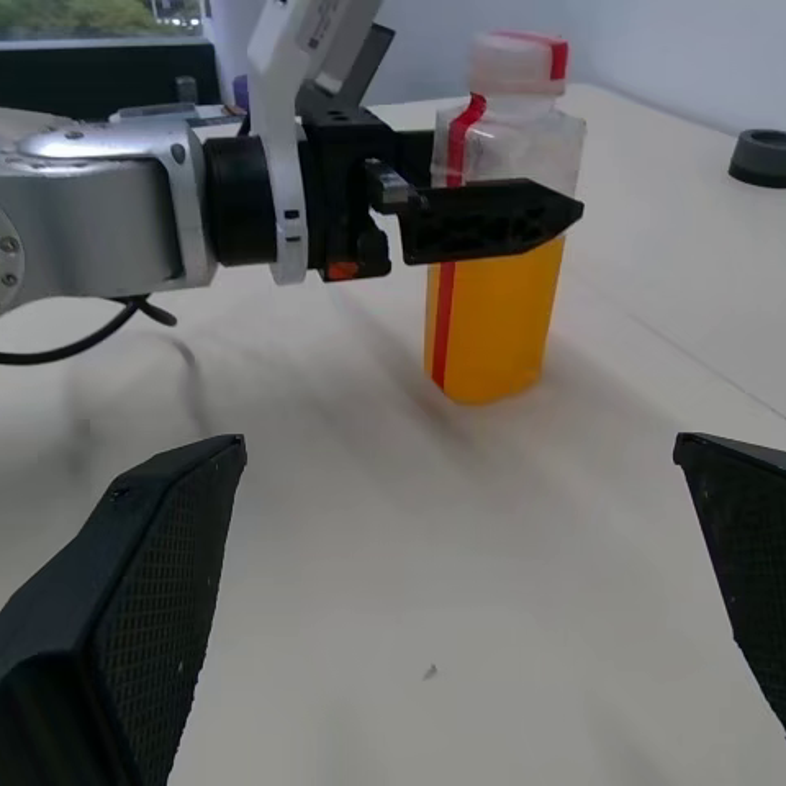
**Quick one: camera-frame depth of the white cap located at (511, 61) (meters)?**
The white cap located at (511, 61) sits about 0.237 meters away.

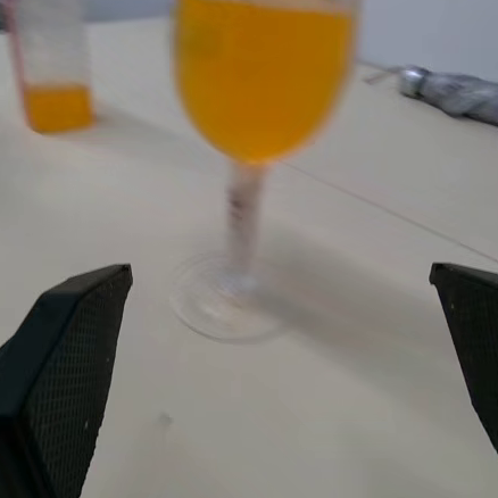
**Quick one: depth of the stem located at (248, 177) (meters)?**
The stem located at (248, 177) sits about 0.190 meters away.

